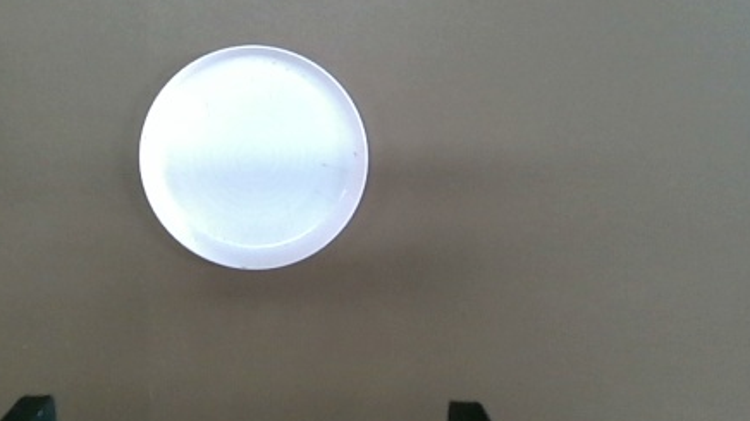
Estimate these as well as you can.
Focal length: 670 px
1. Are my finger tips less than 31 cm off from the round white plate at (x=253, y=136)?
A. Yes
B. No
B
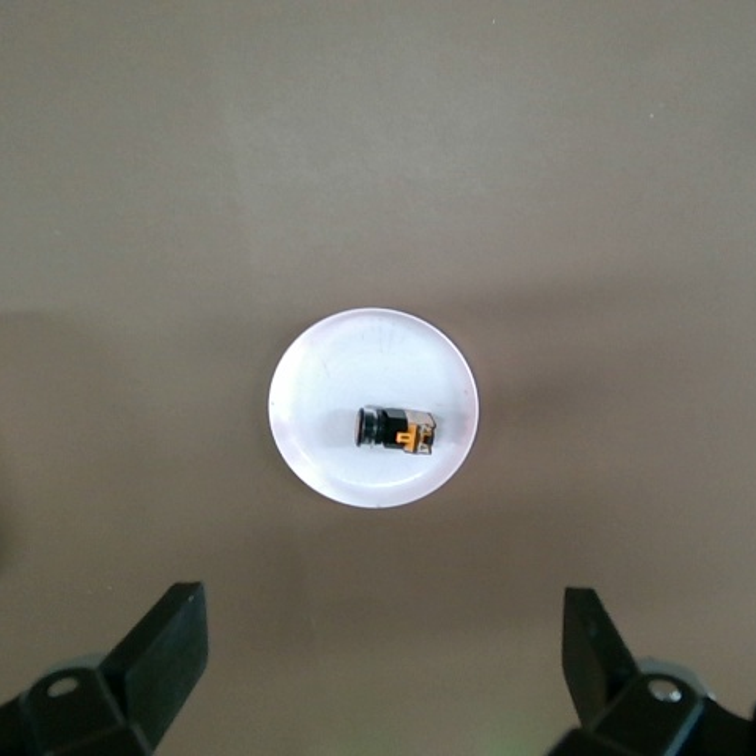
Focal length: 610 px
2. Are my finger tips less than 50 cm off from the round white plate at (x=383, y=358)?
A. Yes
B. No
A
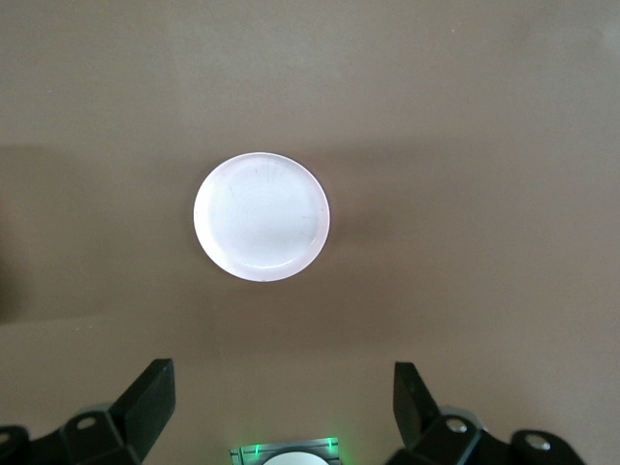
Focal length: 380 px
3. Are my finger tips less than 16 cm off from the round white plate at (x=262, y=208)?
A. Yes
B. No
B
